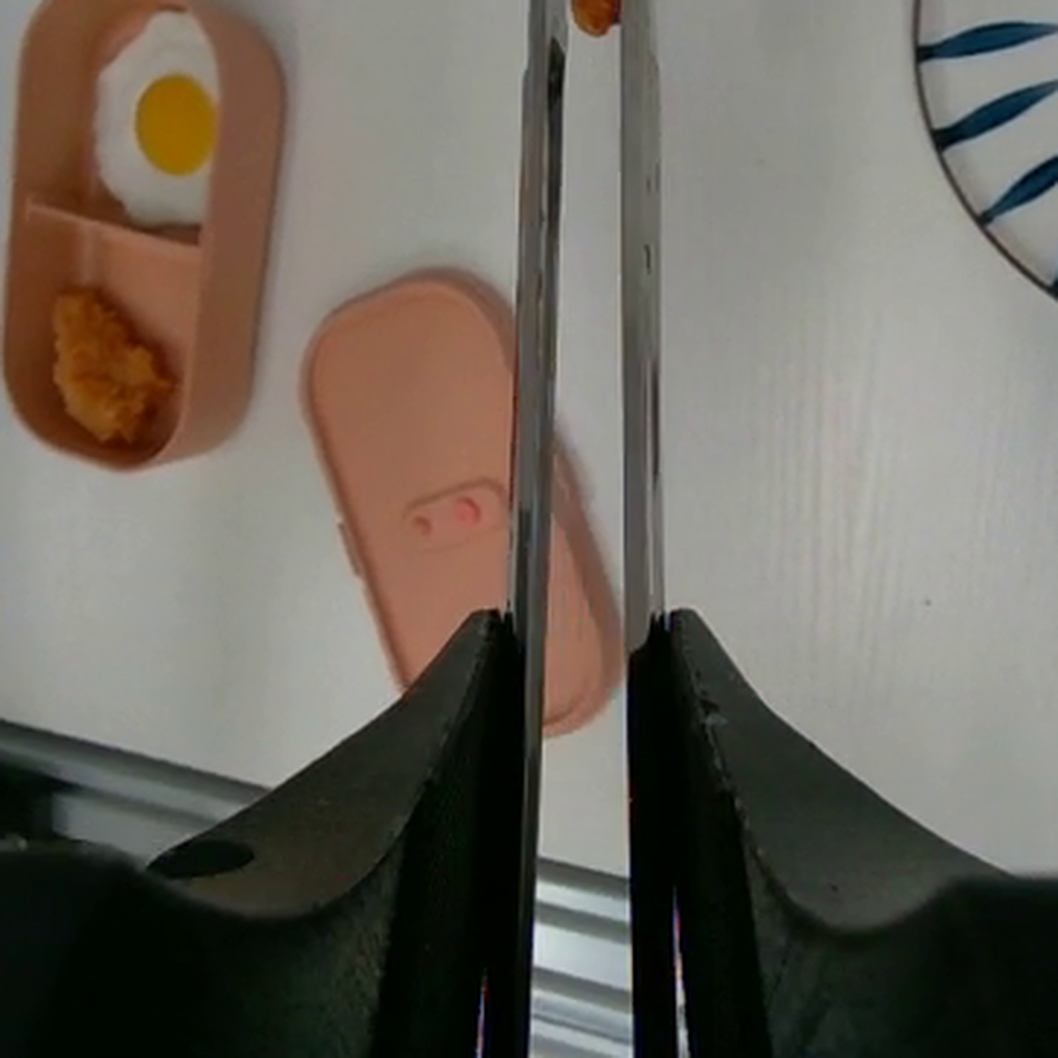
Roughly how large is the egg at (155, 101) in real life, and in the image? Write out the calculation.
Physical size ≈ 8.4 cm
Edge pixels: (155, 16), (155, 225)
Size in pixels = 225 − 16 = 209 px
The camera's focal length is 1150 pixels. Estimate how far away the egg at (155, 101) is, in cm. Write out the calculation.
Depth = focal length × physical size ÷ size in pixels = 1150 × 8.4 ÷ 209 = 46.2 cm
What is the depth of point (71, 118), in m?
0.47
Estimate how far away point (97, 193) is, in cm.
48.4
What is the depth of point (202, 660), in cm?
51.5
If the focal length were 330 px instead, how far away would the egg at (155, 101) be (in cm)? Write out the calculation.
Depth = focal length × physical size ÷ size in pixels = 330 × 8.4 ÷ 209 = 13.3 cm
